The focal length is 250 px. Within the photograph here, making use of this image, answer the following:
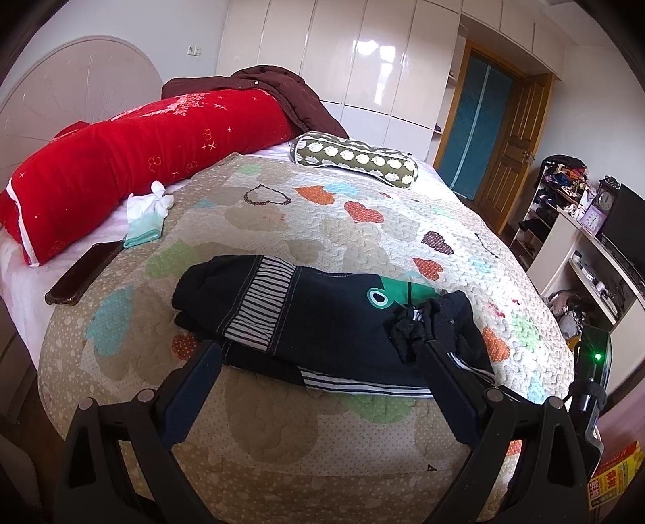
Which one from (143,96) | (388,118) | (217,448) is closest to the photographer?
(217,448)

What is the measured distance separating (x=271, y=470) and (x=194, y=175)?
2.085 ft

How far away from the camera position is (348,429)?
18.3cm

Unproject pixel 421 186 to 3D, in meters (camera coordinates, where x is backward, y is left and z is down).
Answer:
(-0.818, -0.372, -0.311)

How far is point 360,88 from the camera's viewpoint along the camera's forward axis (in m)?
1.64

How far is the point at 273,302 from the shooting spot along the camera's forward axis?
9.69 inches

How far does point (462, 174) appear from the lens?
2719 mm

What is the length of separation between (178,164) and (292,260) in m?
0.39

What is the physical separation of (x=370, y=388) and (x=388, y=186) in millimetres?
644

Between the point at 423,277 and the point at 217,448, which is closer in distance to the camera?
the point at 217,448

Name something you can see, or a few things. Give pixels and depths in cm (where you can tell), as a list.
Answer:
- spotted olive pillow (355,159): 69.9 cm
- dark phone (83,274)
- long red bolster (133,153): 33.5 cm
- heart-patterned quilt (323,210): 48.5 cm
- dark navy pants (323,319): 24.8 cm

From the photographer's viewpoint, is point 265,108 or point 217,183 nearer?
point 217,183

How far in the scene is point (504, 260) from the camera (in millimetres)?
456

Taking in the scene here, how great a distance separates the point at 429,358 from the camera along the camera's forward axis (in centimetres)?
9.7

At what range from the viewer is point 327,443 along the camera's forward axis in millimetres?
174

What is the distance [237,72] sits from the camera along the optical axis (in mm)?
821

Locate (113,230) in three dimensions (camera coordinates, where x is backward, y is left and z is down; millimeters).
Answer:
(-334, 379, -75)

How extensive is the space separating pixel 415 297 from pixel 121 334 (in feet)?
1.16
